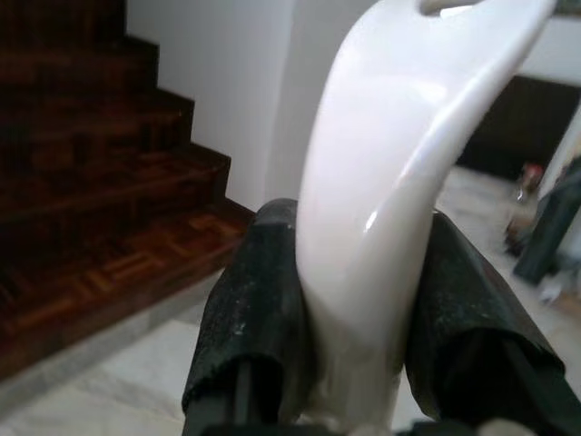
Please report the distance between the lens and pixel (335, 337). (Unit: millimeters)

62

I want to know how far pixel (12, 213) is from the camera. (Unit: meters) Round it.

0.89

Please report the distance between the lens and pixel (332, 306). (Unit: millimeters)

61

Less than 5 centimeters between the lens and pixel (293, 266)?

No

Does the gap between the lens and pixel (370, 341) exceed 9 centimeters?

No

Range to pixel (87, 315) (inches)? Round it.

34

